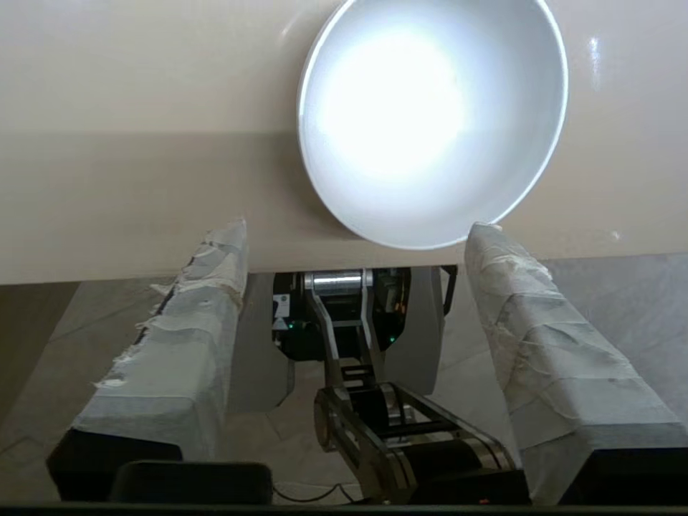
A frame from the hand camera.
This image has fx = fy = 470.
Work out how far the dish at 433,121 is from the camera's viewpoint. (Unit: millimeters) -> 239 millimeters
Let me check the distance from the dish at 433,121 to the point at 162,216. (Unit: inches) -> 5.9 inches
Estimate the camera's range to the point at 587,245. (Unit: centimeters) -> 33.1 centimeters
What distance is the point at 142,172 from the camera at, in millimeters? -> 232 millimeters
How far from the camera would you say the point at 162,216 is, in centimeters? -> 24.3 centimeters
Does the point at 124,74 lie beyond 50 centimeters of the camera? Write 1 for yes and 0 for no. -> 0
